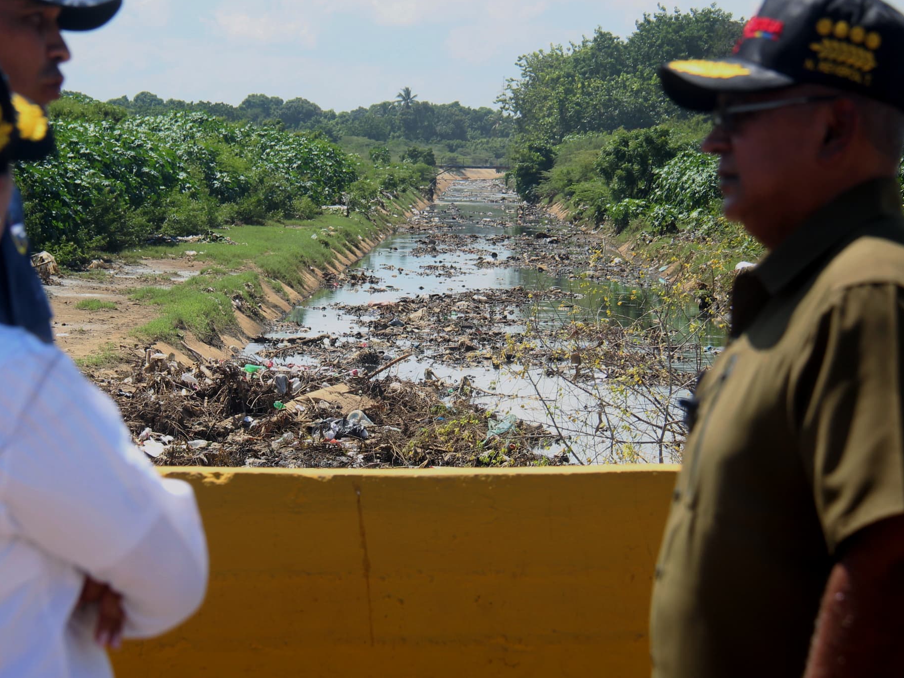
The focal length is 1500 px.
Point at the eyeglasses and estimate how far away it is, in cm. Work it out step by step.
Location: (769, 106)
Edge pixels: (712, 120), (837, 96)
Span in the image = sqrt((837 - 712)**2 + (120 - 96)**2) = 127 px
Real span ~ 12.9 cm
Distance = focal length * real span / span in the image = 1500 * 12.9 / 127 = 152.4 cm
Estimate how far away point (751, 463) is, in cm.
143.7
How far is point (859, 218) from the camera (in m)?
1.464
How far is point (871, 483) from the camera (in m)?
1.378
